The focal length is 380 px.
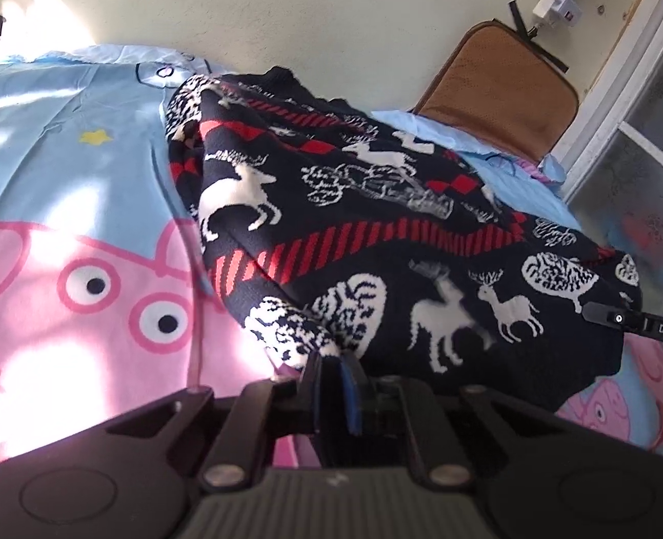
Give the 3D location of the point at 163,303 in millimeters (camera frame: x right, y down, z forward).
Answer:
(-85, 17, 181)

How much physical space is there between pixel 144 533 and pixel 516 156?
2.764ft

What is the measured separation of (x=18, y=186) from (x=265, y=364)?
0.200m

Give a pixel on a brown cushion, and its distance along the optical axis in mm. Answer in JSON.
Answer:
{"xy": [502, 89], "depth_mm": 602}

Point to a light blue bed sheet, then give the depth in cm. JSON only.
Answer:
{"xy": [45, 151], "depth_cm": 21.8}

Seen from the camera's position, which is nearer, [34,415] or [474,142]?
[34,415]

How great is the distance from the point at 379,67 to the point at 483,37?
191mm

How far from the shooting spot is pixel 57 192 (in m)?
0.197

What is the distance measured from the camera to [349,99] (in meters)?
0.590

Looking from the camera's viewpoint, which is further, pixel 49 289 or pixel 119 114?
pixel 119 114

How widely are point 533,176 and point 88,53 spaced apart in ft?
2.585

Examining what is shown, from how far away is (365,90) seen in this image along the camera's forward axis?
1.916 ft

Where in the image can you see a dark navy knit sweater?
[379,228]

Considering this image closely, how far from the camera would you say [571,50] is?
0.579 m

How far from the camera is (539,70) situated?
583 millimetres

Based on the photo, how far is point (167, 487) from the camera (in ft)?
0.174

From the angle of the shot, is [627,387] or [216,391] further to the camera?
[627,387]

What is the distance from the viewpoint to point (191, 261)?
206 millimetres

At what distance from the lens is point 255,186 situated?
0.209 meters

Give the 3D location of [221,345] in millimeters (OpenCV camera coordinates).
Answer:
(-54, 37, 179)
